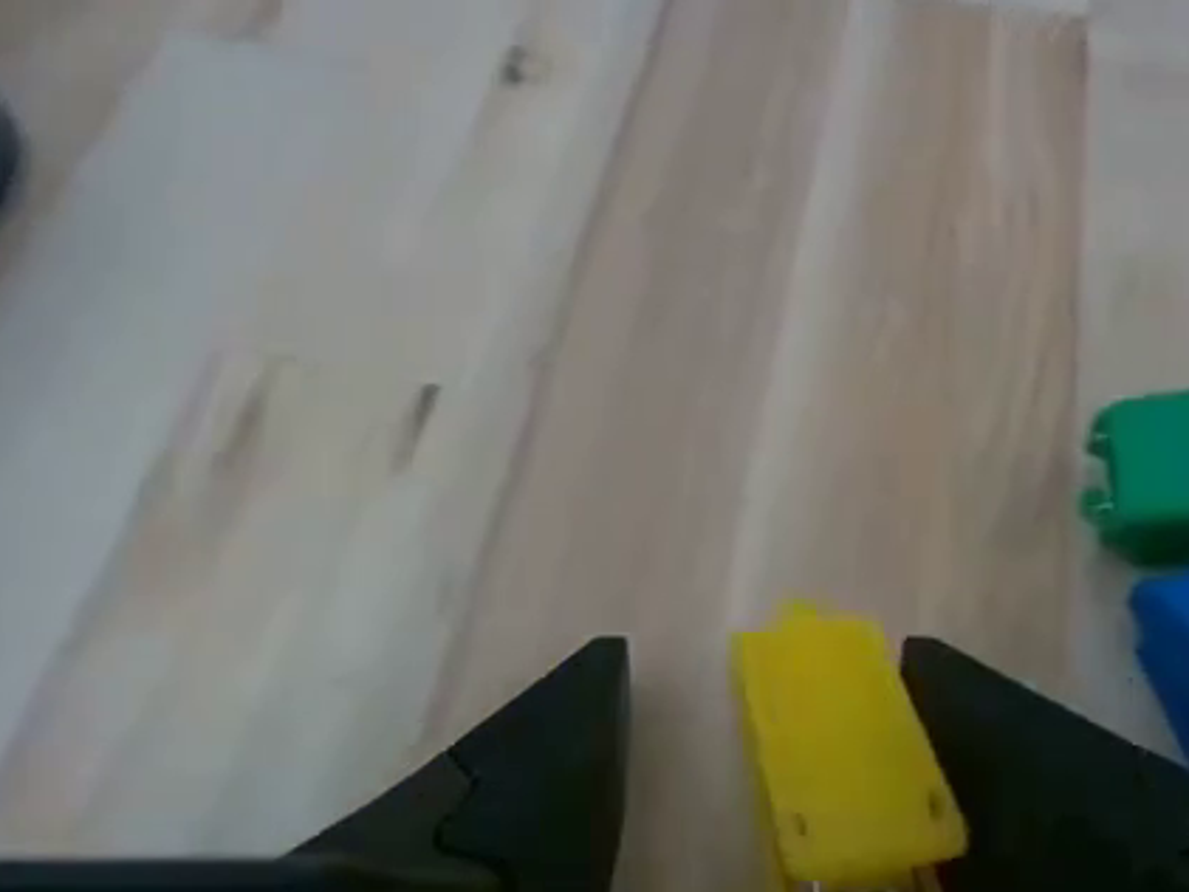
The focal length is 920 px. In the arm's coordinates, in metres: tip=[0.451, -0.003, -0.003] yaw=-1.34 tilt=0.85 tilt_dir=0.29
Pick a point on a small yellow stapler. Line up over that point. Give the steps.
Small yellow stapler: at (845, 805)
Where the gripper would land: (771, 676)
Error right in the image ≈ 0.006 m
Error up in the image ≈ -0.020 m
Image right, in the arm's axes = (cos(yaw), sin(yaw)) = (cos(-1.34), sin(-1.34)) = (0.229, -0.973)
Image up, in the arm's axes = (-sin(yaw), cos(yaw)) = (0.973, 0.229)
Move = error right · image right + error up · image up = 0.006 · (0.229, -0.973) + (-0.020) · (0.973, 0.229) = (-0.018, -0.010) m
New position = tip + move = (0.451, -0.003) + (-0.018, -0.010) = (0.433, -0.013) m
Distance to move = √((-0.018)² + (-0.010)²) = 0.021 m
Lined up before the move (within 0.02 m)? 0.021 ≥ 0.02, so no
